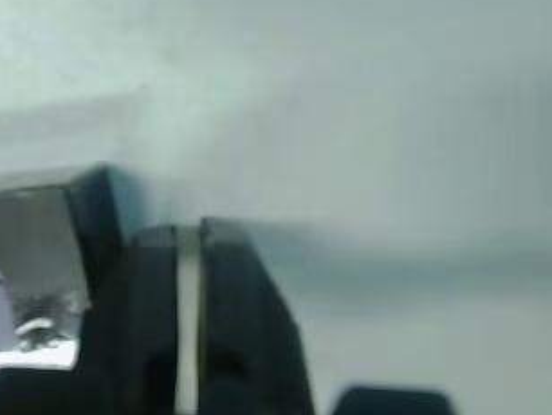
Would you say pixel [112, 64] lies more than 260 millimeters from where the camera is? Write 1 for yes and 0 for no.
0

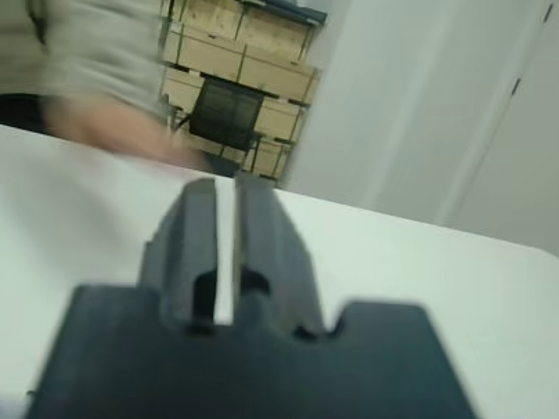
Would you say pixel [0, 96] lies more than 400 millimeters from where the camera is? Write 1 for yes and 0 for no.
1

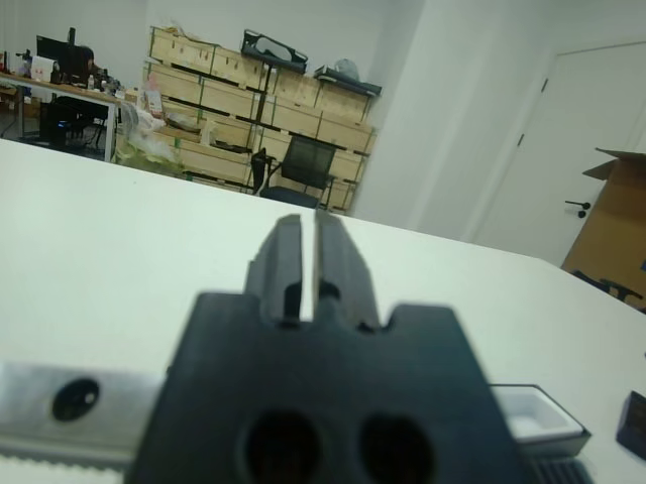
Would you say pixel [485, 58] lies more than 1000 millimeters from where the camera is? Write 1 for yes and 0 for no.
1

